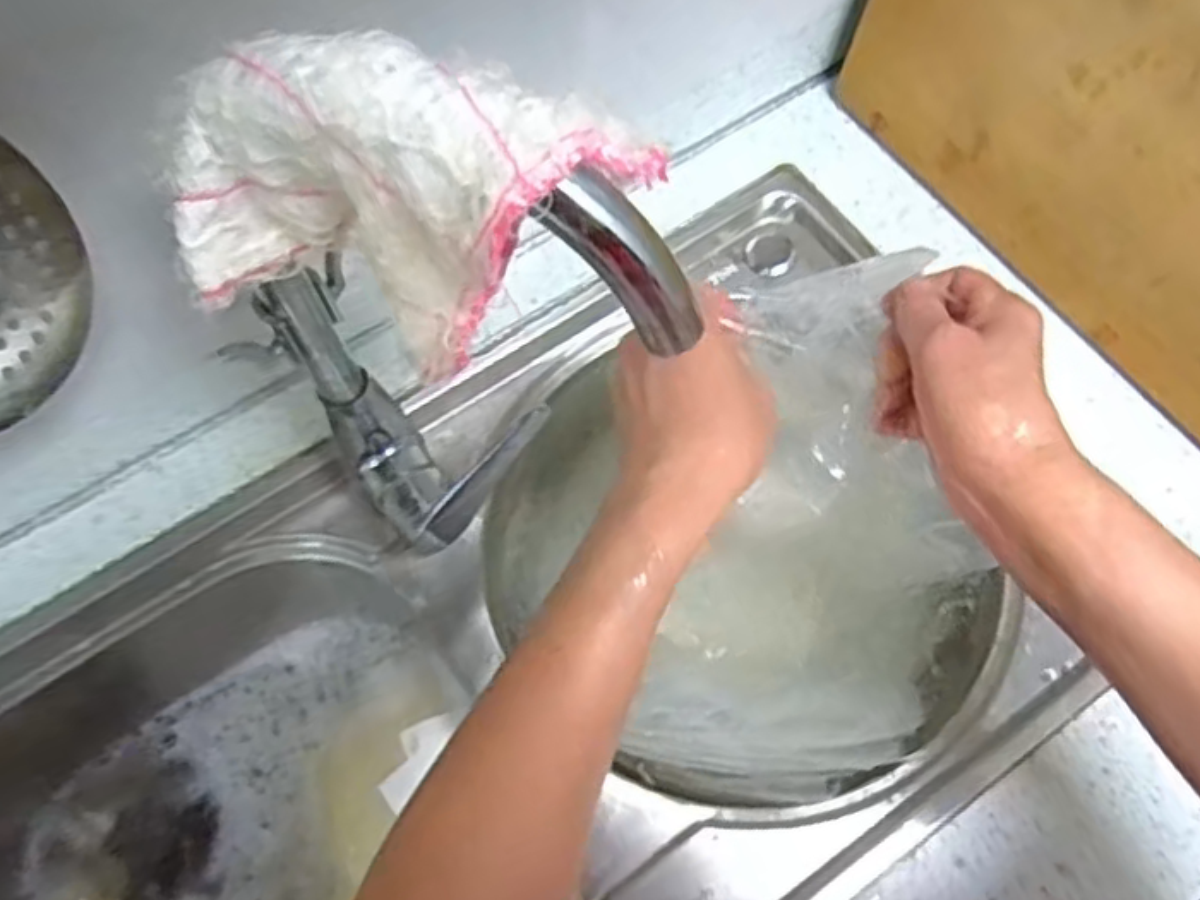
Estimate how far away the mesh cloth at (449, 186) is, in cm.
31.5
